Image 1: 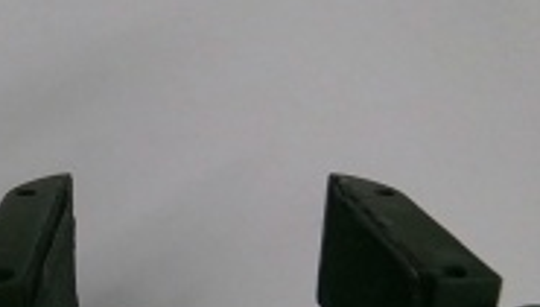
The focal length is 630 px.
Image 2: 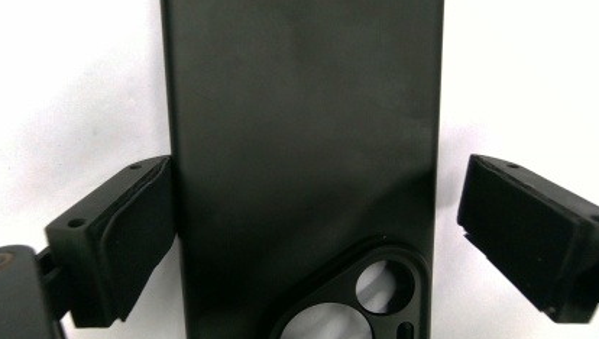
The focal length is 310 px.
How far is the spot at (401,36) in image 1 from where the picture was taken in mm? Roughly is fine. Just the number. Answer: 220
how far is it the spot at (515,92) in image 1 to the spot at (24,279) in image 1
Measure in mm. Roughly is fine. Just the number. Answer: 193
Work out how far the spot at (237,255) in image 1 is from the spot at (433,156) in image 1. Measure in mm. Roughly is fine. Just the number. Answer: 74
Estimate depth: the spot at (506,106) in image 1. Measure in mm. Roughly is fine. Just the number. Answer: 224
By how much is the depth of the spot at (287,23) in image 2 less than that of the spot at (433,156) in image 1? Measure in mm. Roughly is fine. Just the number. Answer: 127
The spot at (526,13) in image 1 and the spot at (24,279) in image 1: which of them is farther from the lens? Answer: spot at (526,13) in image 1
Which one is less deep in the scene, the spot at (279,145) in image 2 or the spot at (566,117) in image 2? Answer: spot at (279,145) in image 2
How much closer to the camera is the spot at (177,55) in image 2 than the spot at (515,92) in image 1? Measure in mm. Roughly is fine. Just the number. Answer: 155
